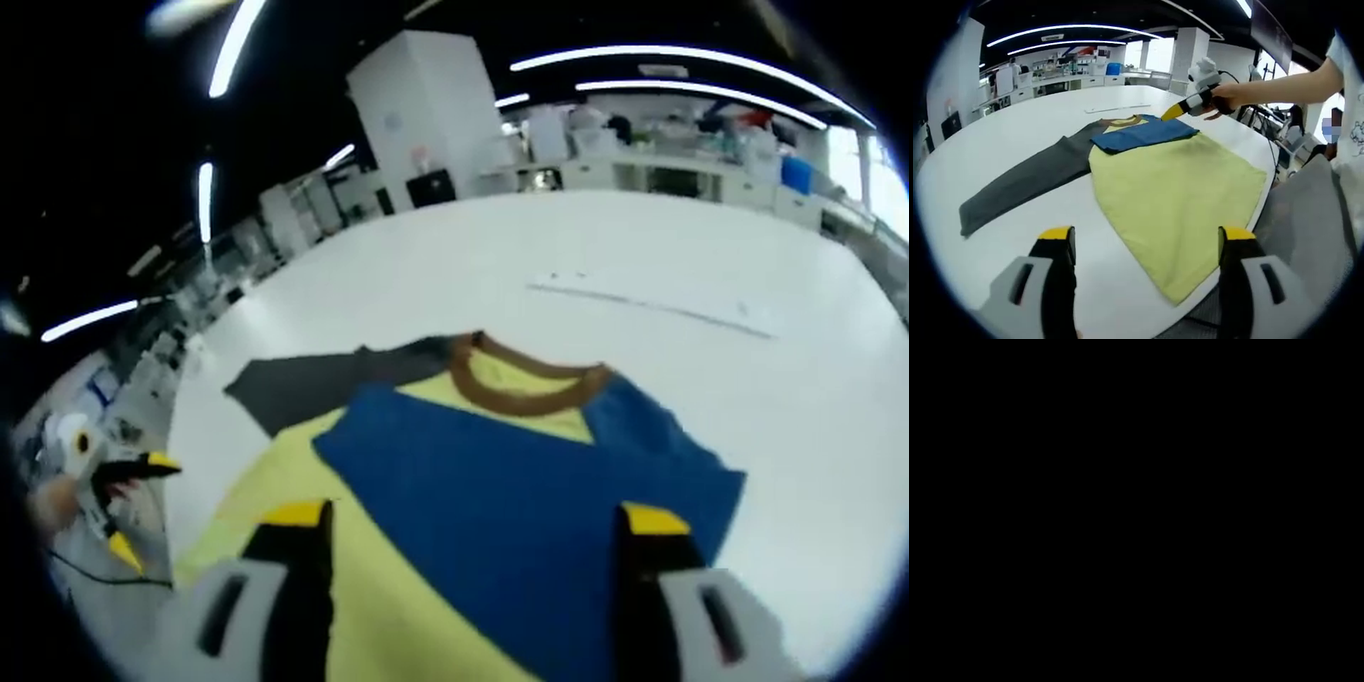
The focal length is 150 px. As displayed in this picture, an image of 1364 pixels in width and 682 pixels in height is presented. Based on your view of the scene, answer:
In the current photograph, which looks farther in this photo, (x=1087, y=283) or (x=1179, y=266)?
(x=1179, y=266)

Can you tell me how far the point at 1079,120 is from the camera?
44.2cm

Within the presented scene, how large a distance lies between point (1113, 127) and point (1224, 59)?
5403mm

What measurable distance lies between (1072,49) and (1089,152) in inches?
284.11

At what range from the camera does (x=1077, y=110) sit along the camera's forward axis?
1.706 feet

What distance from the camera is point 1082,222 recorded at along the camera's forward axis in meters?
0.177

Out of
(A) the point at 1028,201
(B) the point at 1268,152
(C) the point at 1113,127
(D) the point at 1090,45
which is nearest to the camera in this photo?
(A) the point at 1028,201

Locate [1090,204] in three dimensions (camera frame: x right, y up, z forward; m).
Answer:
(-0.079, -0.055, 0.202)

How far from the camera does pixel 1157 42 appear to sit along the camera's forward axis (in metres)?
4.623

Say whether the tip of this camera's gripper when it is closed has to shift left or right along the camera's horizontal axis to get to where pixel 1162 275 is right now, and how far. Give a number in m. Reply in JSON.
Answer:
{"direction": "right", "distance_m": 0.022}

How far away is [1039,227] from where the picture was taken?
154 millimetres

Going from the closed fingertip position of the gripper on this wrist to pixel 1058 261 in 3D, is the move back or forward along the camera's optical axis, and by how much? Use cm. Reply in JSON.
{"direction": "back", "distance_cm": 6.4}

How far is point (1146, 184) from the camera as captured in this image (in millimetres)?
245

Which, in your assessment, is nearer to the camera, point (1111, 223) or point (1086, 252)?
point (1086, 252)

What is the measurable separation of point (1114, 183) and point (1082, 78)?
95.33 inches

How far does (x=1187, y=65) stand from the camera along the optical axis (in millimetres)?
3598

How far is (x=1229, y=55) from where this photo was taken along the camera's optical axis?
3.291 m

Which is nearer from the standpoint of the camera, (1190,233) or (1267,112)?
(1190,233)

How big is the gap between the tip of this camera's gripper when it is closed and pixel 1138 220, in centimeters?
7.0

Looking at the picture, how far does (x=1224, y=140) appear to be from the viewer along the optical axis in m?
0.450

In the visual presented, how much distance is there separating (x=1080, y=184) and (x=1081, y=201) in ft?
0.116

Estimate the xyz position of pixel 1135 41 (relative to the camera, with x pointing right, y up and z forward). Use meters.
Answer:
(-0.464, 5.919, 5.199)

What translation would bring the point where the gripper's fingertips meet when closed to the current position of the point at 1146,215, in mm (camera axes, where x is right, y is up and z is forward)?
(6, -17, 74)

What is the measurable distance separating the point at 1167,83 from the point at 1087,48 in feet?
17.224

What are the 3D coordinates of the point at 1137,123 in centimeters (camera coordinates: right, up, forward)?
(-2.3, 12.8, 43.7)

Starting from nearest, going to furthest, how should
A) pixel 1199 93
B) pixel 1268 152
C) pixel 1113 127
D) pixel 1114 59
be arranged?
pixel 1199 93
pixel 1113 127
pixel 1268 152
pixel 1114 59

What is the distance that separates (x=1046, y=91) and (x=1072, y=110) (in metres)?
2.808
